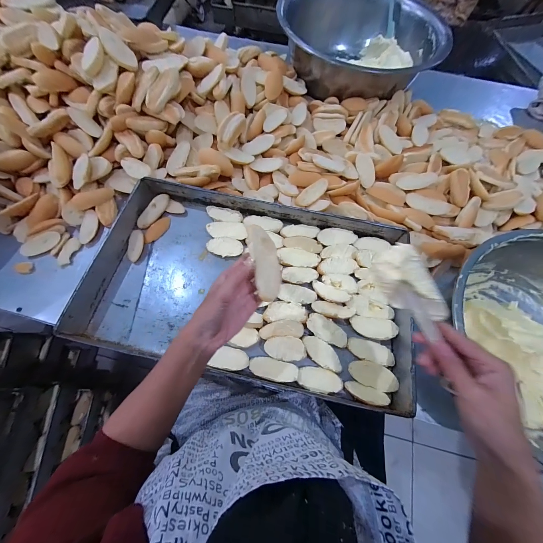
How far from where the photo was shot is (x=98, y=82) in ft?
1.58

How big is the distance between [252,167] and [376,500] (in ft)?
2.03

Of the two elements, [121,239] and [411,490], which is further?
[411,490]

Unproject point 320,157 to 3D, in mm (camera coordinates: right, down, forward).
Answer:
(123, -290, 595)

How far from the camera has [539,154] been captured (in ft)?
2.15

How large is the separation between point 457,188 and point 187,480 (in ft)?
2.40

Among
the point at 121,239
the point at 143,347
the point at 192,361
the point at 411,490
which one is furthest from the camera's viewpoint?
the point at 411,490

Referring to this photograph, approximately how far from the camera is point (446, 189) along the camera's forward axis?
572 millimetres

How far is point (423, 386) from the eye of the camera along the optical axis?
1.459 feet

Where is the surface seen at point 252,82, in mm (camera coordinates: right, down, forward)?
(-49, -494, 611)

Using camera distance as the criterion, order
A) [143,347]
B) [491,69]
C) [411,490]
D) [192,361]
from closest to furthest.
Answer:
[192,361] < [143,347] < [411,490] < [491,69]

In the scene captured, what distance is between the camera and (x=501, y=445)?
21.7 cm

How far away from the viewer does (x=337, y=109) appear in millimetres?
640

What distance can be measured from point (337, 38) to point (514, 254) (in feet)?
2.73

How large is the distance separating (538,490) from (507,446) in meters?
0.04

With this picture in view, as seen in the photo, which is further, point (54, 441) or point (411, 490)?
point (411, 490)

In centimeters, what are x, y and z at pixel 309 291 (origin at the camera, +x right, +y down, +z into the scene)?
(8.0, 4.3, 49.9)

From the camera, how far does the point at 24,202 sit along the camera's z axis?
0.52 metres

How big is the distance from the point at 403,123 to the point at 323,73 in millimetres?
262

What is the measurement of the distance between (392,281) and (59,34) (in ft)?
2.53

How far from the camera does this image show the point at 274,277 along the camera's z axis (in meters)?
0.31

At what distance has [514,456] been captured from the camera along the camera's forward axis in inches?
8.36

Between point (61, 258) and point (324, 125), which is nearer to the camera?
point (61, 258)
